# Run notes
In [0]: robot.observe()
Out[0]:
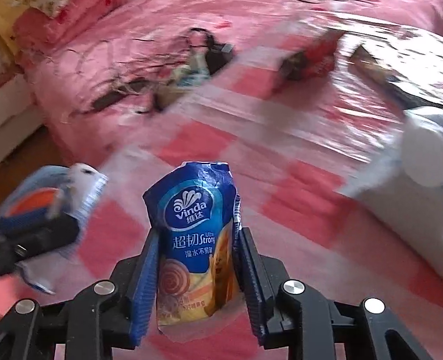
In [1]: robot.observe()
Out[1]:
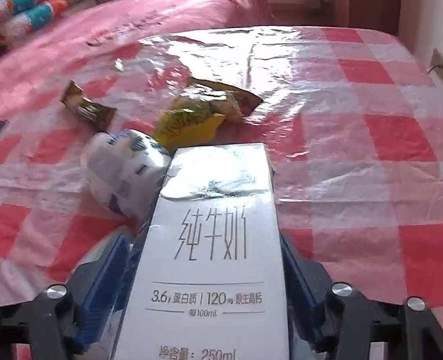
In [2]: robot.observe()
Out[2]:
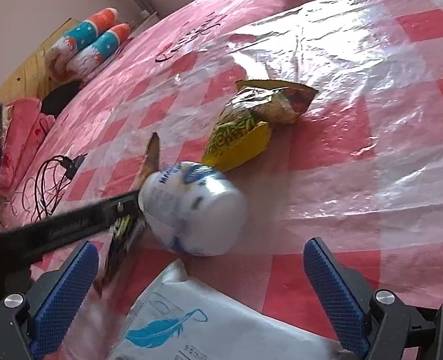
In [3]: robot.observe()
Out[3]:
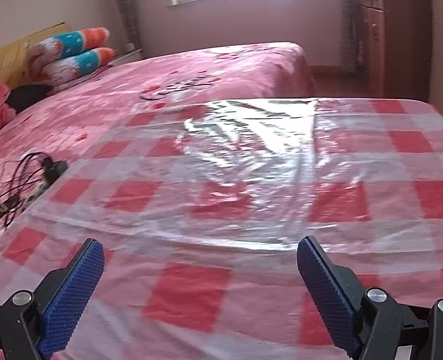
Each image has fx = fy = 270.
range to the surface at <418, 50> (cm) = 106.2
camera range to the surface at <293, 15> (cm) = 212.6
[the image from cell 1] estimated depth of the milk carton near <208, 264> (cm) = 9.4
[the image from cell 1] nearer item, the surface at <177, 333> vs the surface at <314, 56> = surface at <177, 333>
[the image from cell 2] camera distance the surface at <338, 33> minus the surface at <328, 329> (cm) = 12.5
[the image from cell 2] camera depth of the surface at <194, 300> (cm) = 12.3
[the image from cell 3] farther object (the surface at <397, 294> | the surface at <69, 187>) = surface at <69, 187>
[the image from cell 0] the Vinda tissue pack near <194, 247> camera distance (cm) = 10.8
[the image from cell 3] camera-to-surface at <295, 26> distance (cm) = 218.8
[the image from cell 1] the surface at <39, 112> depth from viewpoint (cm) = 31.8
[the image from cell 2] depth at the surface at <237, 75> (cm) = 28.2
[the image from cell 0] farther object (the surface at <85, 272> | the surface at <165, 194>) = surface at <85, 272>
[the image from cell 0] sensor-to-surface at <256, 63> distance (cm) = 30.7
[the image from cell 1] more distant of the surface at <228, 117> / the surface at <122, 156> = surface at <228, 117>
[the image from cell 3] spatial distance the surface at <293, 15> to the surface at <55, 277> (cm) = 267.9
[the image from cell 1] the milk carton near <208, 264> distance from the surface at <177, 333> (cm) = 2.8
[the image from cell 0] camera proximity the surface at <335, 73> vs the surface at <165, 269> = surface at <165, 269>
